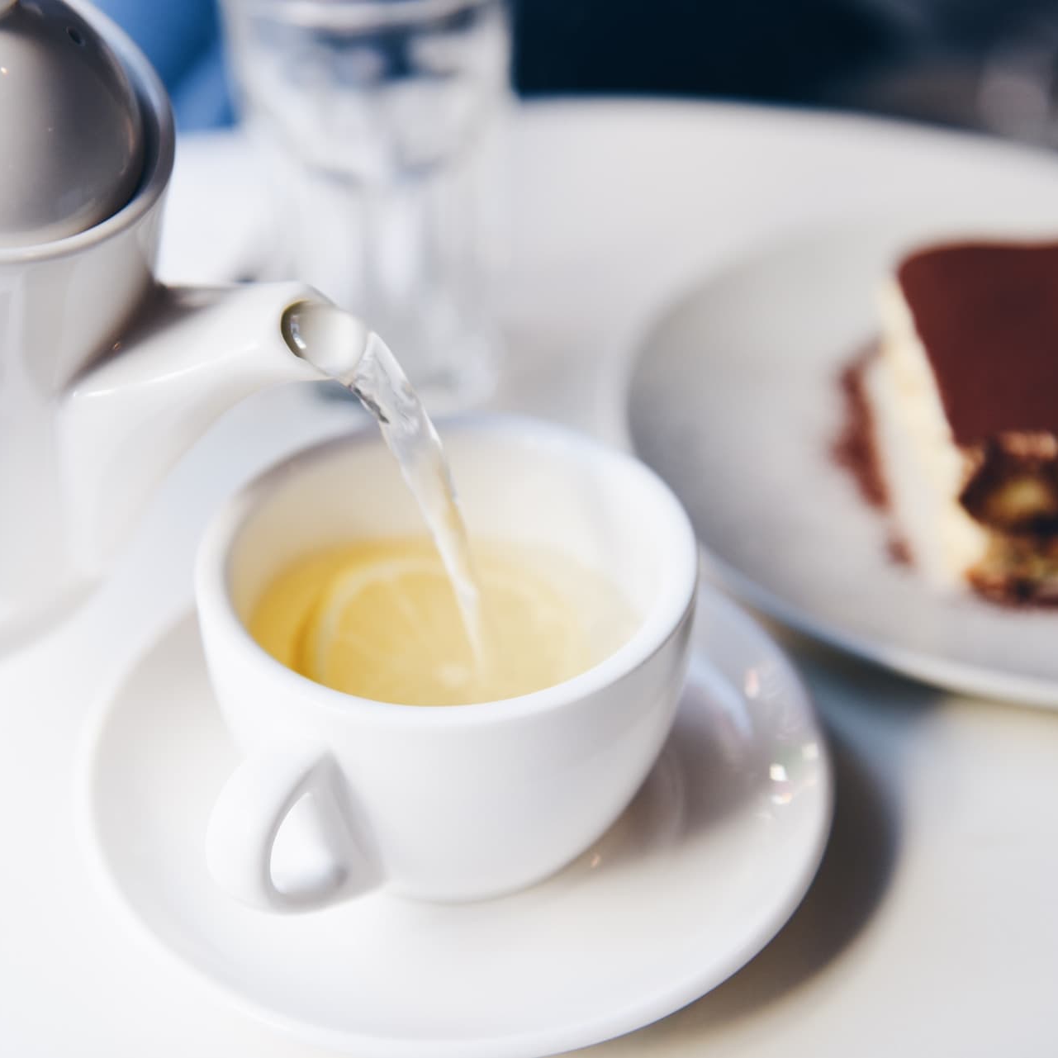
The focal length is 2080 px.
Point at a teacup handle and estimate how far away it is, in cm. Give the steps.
Position in the image: (265, 823)
Edges: (248, 757), (324, 906)
Size in the image = √((324 − 248)² + (906 − 757)²) = 167 px
Real size ≈ 2.9 cm
Depth = focal length × real size ÷ size in the image = 2080 × 2.9 ÷ 167 = 36.1 cm
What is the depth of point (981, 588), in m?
0.514
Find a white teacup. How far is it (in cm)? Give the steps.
Position in the image: (444, 756)
Edges: (225, 889), (654, 475)
Size in the image = √((654 − 225)² + (889 − 475)²) = 596 px
Real size ≈ 10.9 cm
Depth = focal length × real size ÷ size in the image = 2080 × 10.9 ÷ 596 = 38.0 cm
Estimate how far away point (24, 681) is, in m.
0.474
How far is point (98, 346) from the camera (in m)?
0.378
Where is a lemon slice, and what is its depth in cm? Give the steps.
Position in the image: (429, 632)
Edges: (305, 625), (584, 638)
Size in the image = √((584 − 305)² + (638 − 625)²) = 279 px
Real size ≈ 5.8 cm
Depth = focal length × real size ÷ size in the image = 2080 × 5.8 ÷ 279 = 43.2 cm
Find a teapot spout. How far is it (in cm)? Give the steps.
Position in the image: (165, 400)
Edges: (67, 511), (273, 282)
Size in the image = √((273 − 67)² + (511 − 282)²) = 308 px
Real size ≈ 5.6 cm
Depth = focal length × real size ÷ size in the image = 2080 × 5.6 ÷ 308 = 37.8 cm
